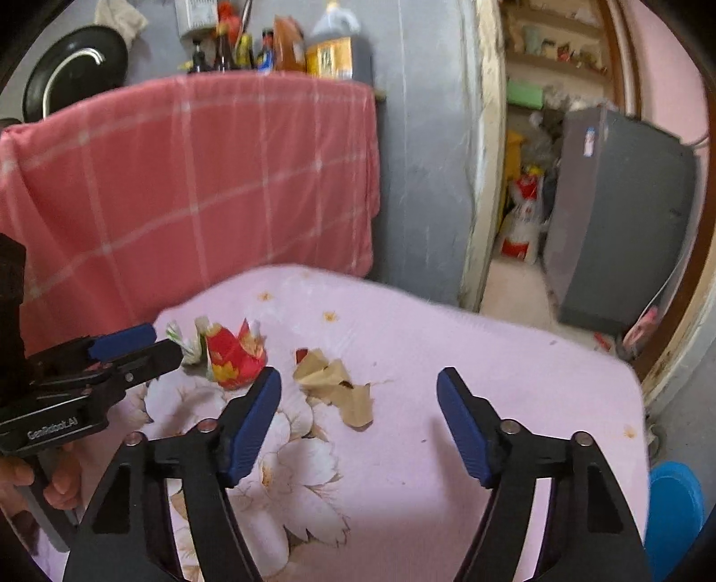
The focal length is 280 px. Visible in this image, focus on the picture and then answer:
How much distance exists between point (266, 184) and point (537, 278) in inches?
52.42

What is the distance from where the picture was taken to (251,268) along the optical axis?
1.141 ft

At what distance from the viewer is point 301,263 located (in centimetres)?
43.0

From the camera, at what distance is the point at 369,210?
0.546 m

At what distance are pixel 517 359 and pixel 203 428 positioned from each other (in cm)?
20.6

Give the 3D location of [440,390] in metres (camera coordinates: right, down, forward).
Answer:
(0.037, 0.039, 0.111)

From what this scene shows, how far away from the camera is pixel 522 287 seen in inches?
43.67

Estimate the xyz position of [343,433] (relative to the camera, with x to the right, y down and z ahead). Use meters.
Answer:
(-0.007, 0.080, 0.150)

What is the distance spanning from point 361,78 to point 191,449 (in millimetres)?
625

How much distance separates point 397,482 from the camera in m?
0.119

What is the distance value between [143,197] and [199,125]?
0.089 m

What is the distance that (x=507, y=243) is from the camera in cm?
130.4

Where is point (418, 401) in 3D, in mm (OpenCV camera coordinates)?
(40, 65, 164)

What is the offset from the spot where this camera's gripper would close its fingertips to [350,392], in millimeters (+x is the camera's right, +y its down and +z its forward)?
(-4, 17, 22)

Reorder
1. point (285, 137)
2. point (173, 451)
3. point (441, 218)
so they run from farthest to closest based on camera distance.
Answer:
point (441, 218) > point (285, 137) > point (173, 451)

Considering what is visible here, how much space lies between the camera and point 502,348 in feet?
0.635

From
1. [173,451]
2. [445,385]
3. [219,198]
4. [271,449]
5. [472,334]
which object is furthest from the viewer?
[219,198]

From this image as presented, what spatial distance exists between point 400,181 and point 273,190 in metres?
0.348

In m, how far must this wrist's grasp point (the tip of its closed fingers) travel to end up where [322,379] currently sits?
0.042

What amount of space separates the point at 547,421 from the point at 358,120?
1.640 feet

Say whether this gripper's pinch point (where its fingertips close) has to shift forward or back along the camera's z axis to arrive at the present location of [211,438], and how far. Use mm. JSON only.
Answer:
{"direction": "back", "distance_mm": 63}

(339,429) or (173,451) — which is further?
(339,429)

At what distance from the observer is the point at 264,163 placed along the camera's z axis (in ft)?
0.963

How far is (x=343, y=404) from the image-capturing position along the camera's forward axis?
15.7 cm

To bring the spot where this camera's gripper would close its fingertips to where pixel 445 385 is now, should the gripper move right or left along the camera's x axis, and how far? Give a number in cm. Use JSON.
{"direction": "right", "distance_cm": 3.6}
